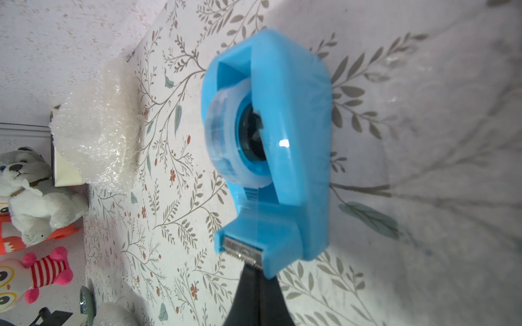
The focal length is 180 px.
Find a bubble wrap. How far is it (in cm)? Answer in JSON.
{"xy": [95, 125], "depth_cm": 24.0}
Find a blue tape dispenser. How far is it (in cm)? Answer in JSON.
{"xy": [267, 94], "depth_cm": 6.8}
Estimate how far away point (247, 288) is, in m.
0.070
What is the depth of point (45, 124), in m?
0.621
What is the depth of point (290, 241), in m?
0.079
